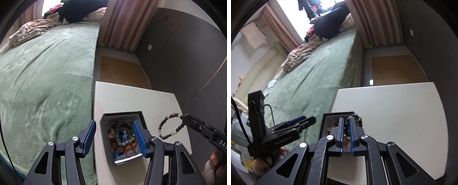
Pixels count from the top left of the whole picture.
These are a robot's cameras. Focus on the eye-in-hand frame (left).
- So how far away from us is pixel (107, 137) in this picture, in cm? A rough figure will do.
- Approximately 16 centimetres
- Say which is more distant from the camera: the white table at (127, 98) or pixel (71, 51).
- Pixel (71, 51)
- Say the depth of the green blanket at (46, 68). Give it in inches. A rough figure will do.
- Approximately 11 inches
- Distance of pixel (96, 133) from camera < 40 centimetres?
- Yes
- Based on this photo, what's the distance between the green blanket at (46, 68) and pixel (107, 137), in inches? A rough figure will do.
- Approximately 14 inches
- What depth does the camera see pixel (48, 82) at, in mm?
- Approximately 246 millimetres
